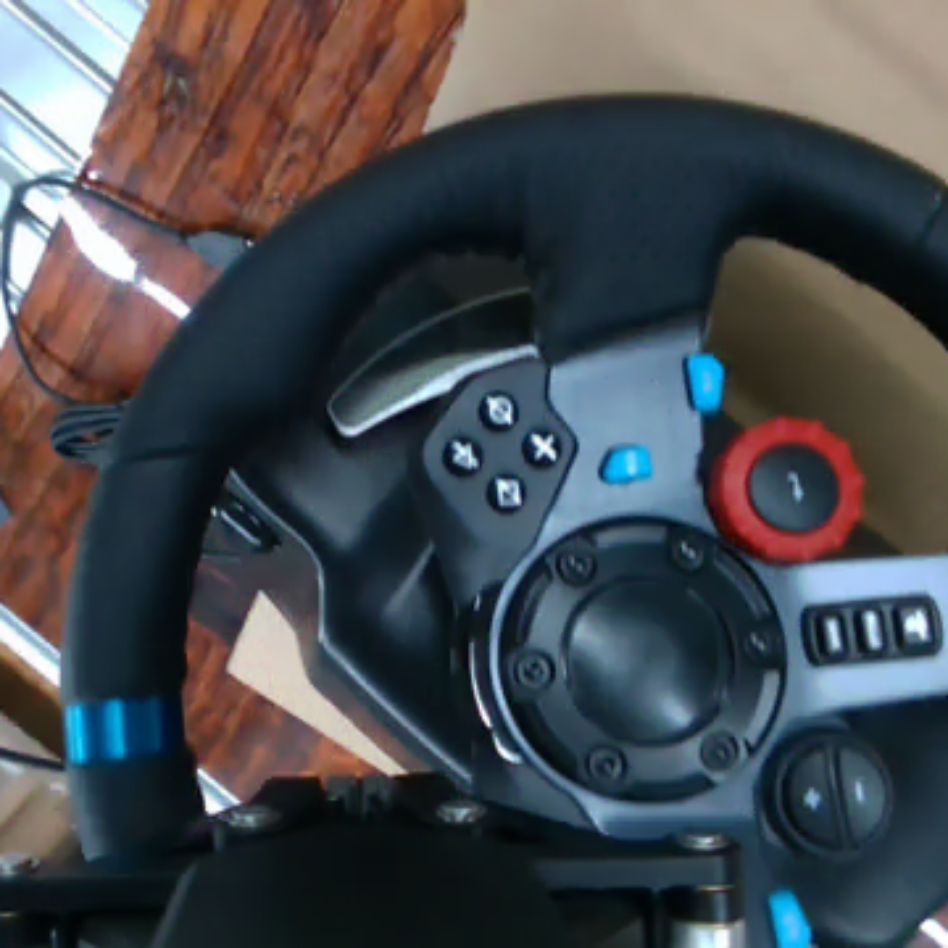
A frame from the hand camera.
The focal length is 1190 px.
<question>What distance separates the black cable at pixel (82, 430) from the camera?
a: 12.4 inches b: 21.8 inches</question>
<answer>b</answer>
